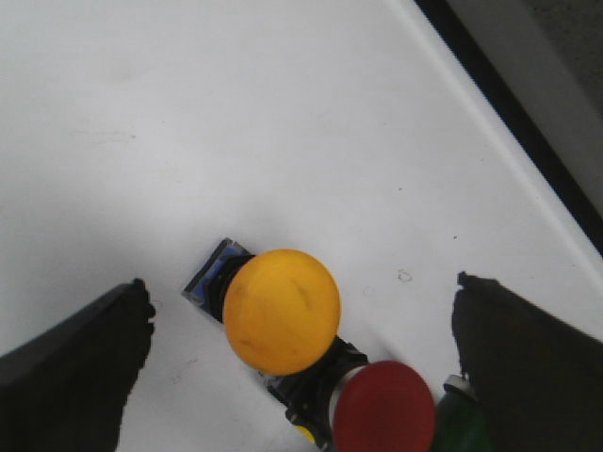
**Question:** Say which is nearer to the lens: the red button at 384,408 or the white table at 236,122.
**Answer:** The red button.

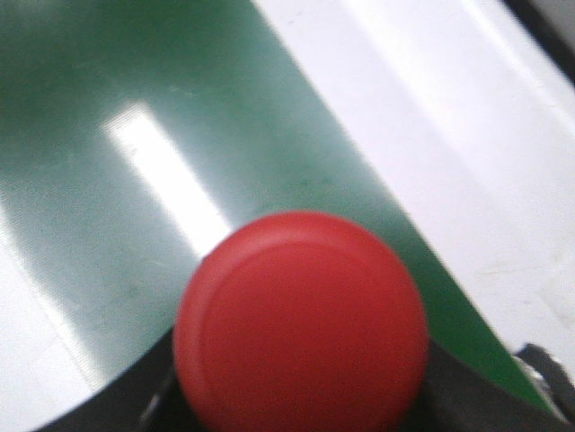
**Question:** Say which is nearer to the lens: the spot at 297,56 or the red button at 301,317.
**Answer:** The red button at 301,317.

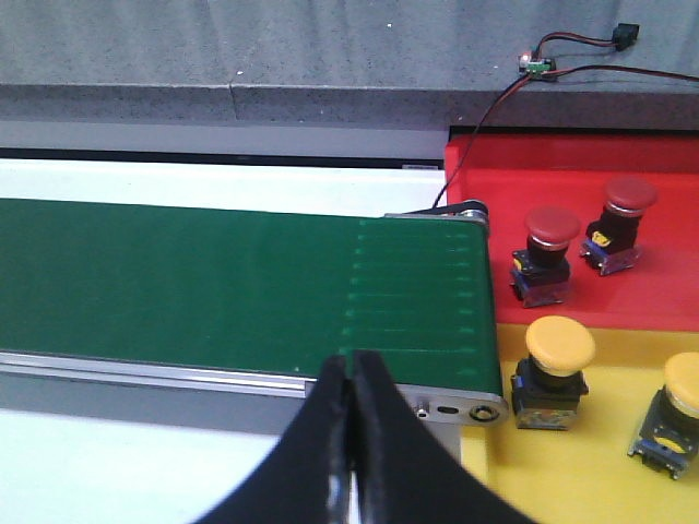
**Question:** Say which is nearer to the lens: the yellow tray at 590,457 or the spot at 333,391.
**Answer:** The spot at 333,391.

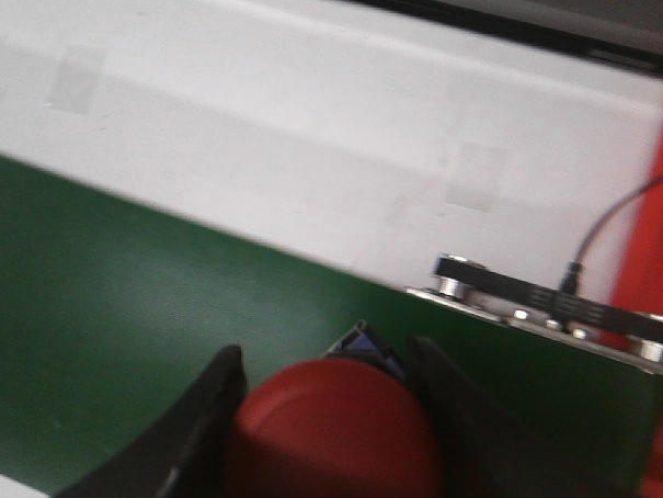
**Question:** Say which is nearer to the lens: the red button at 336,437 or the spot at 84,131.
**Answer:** The red button at 336,437.

